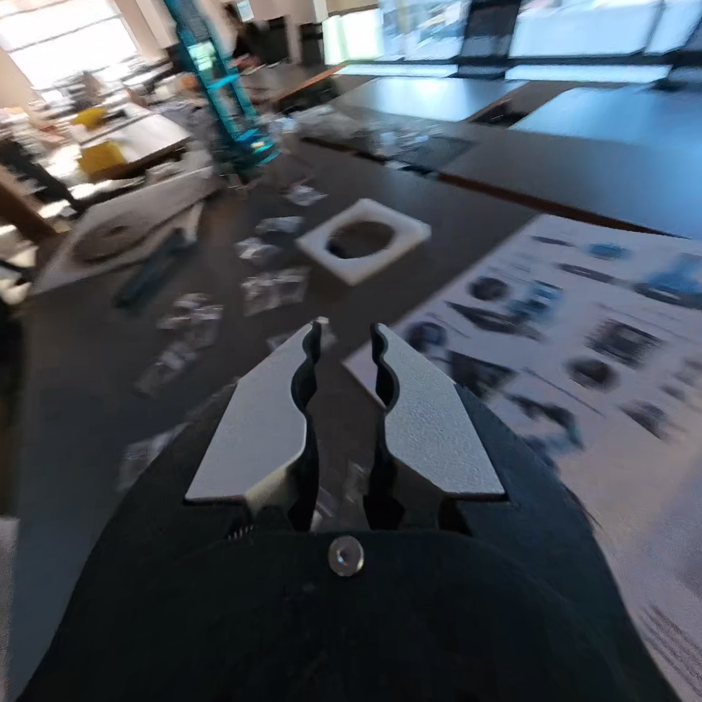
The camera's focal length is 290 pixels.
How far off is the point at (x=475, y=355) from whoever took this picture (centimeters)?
23.7 cm.
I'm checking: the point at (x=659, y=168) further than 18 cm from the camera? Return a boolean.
True
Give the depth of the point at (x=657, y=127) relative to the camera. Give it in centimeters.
109.2 cm.
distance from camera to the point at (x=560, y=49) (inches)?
100.0 in.
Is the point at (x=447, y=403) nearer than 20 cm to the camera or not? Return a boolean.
True
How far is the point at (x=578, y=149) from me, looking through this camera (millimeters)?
392 mm.
